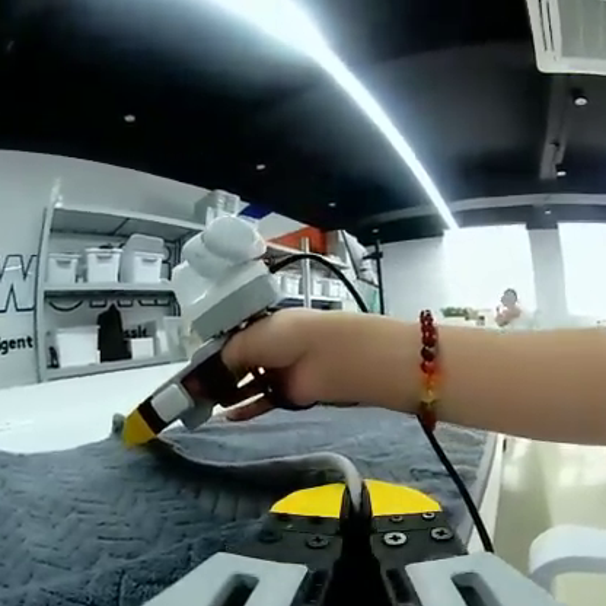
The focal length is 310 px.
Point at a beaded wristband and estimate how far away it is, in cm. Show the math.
Location: (427, 328)
Opposite edges: (427, 428), (429, 310)
Size in the image = sqrt((429 - 427)^2 + (428 - 310)^2) = 118 px
Physical size ≈ 6.8 cm
Distance = focal length * physical size / size in the image = 310 * 6.8 / 118 = 17.9 cm
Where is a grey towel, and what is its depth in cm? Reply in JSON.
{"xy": [114, 517], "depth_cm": 12.3}
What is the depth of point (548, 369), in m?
0.144
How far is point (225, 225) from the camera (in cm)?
18.2
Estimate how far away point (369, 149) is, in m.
2.873
